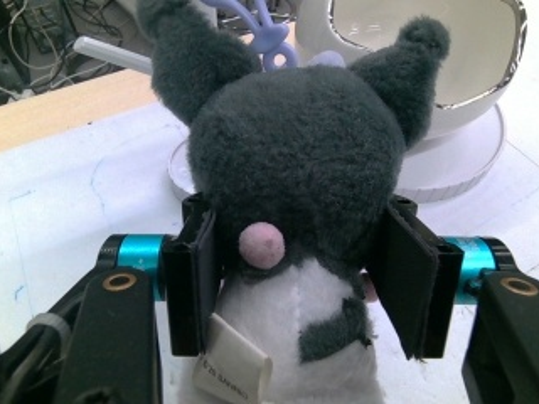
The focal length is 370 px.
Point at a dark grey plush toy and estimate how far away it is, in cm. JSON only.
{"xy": [305, 132], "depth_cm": 8.2}
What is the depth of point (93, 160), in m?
0.26
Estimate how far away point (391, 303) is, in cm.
8.5
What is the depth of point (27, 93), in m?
1.21
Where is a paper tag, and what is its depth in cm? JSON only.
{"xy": [233, 367], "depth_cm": 7.7}
